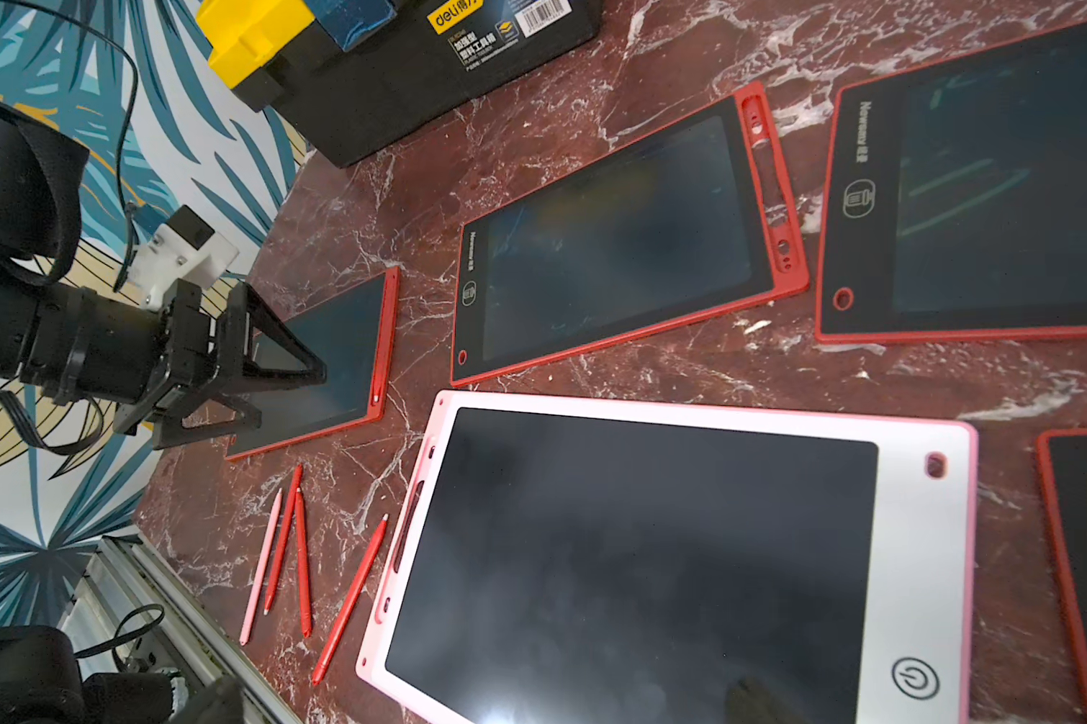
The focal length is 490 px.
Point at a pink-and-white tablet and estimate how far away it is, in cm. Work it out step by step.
Location: (633, 553)
Edges: (371, 614), (967, 650)
Size in the image = √((967 − 371)² + (650 − 614)²) = 597 px
Actual size ≈ 29.2 cm
Distance = focal length × actual size ÷ size in the image = 490 × 29.2 ÷ 597 = 24.0 cm
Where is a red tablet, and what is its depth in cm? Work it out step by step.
Location: (638, 247)
Edges: (459, 275), (789, 185)
Size in the image = √((789 − 459)² + (275 − 185)²) = 342 px
Actual size ≈ 22.2 cm
Distance = focal length × actual size ÷ size in the image = 490 × 22.2 ÷ 342 = 31.8 cm
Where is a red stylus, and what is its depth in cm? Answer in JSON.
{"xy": [374, 544], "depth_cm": 34.6}
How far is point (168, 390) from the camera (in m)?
0.282
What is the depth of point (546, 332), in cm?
32.4
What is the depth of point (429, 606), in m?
0.302
